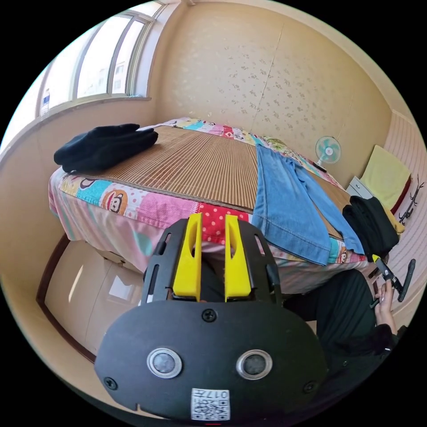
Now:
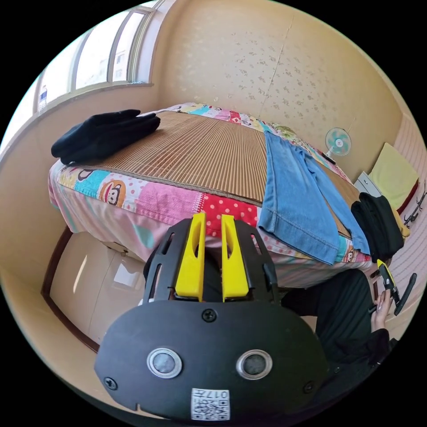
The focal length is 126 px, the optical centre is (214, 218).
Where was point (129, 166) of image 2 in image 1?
[130, 177]
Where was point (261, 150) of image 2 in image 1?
[252, 162]
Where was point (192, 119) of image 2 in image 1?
[188, 134]
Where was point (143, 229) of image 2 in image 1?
[143, 236]
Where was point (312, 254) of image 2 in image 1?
[303, 256]
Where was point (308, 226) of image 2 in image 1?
[298, 230]
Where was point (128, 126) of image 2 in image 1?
[128, 140]
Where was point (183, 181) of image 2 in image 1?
[180, 192]
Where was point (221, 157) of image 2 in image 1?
[215, 170]
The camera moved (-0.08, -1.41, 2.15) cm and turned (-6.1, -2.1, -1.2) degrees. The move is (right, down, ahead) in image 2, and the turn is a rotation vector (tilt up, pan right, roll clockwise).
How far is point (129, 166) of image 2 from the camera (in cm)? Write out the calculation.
In image 1: (130, 177)
Lens distortion: too large to triangulate
Estimated depth: about 25.3 cm
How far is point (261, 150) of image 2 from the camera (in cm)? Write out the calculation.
In image 1: (252, 162)
Lens distortion: too large to triangulate
Estimated depth: about 48.4 cm
